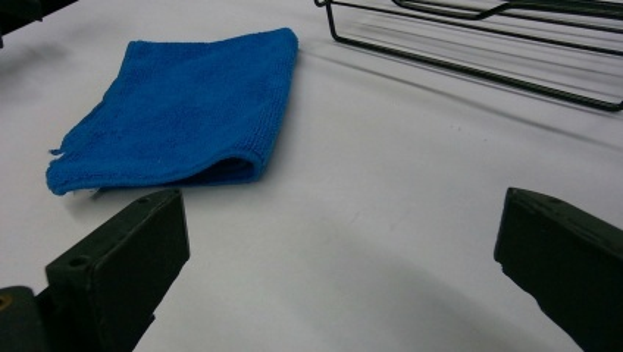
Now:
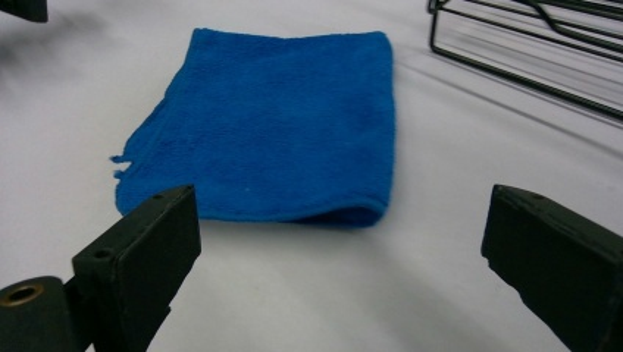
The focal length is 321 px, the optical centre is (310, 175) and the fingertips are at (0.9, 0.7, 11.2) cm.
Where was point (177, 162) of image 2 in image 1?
[105, 148]
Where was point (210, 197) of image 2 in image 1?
[125, 169]
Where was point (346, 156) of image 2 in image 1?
[240, 126]
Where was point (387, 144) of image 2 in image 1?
[270, 111]
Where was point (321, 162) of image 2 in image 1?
[220, 133]
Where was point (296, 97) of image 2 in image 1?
[210, 87]
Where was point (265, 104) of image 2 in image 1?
[184, 96]
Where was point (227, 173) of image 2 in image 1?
[145, 152]
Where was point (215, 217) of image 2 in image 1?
[126, 183]
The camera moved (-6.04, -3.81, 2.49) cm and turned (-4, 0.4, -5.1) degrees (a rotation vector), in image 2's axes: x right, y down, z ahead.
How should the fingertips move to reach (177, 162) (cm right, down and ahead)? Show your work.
Match in image 1: (105, 148)
Lens distortion: small
Without the rotation = (105, 148) rotated by (4, -0.4, 5.1) degrees = (104, 107)
Disparity in x = 104 − 177 = -73 px
Pixels from centre = 104 − 310 = -206 px
Depth = (focal length × move right − pixels from centre × move ahead) / disparity = (321 × (-6.04) − (-206) × 2.49) / (-73) = (-1938.84 − (-512.94)) / (-73) = -1425.9 / (-73) = 19.5 cm
Right of the camera = (x − centre x) × depth / focal length = (177 − 310) × 19.5 / 321 = -8.1 cm
Down from the camera = (y − centre y) × depth / focal length = (162 − 175) × 19.5 / 321 = -0.8 cm
Offset = (right, down, depth) − fingertips = (-8.1, -0.8, 19.5) − (0.9, 0.7, 11.2) = (-9.0, -1.5, 8.3) cm
Would the fingertips close on that exact spot? no
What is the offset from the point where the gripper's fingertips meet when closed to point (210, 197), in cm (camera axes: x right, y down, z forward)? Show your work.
Match in image 1: (125, 169)
Lens distortion: small
Without the rotation = (125, 169) rotated by (4, -0.4, 5.1) degrees = (123, 130)
Disparity in x = 123 − 210 = -87 px
Pixels from centre = 123 − 310 = -187 px
Depth = (focal length × move right − pixels from centre × move ahead) / disparity = (321 × (-6.04) − (-187) × 2.49) / (-87) = (-1938.84 − (-465.63)) / (-87) = -1473.21 / (-87) = 16.9 cm
Right of the camera = (x − centre x) × depth / focal length = (210 − 310) × 16.9 / 321 = -5.3 cm
Down from the camera = (y − centre y) × depth / focal length = (197 − 175) × 16.9 / 321 = 1.2 cm
Offset = (right, down, depth) − fingertips = (-5.3, 1.2, 16.9) − (0.9, 0.7, 11.2) = (-6.2, 0.5, 5.7) cm
Would the fingertips close on that exact spot? no
